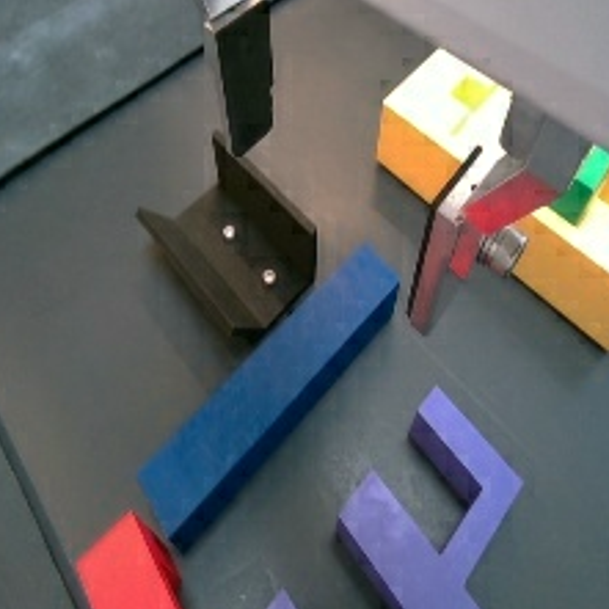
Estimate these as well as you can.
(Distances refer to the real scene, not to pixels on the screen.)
distance from point (205, 227) to point (180, 59): 19.8cm.
line length point (15, 566) to point (119, 312): 14.7cm.
pixel of the blue bar: (274, 395)
